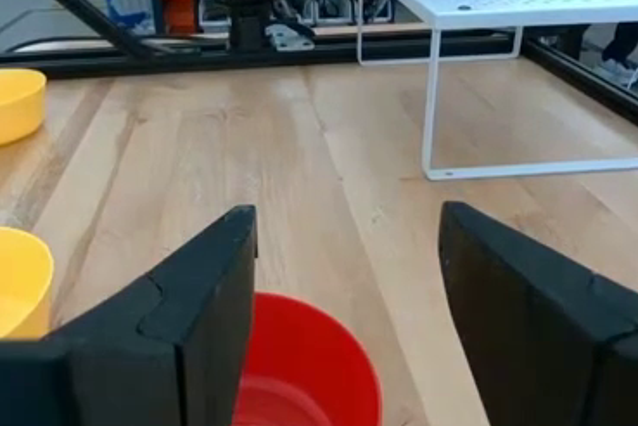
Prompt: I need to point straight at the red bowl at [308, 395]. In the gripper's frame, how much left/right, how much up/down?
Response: Left: 0.002 m, down: 0.152 m.

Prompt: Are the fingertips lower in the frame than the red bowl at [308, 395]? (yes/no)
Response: No.

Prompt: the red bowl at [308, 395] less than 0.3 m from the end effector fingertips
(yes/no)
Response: Yes.

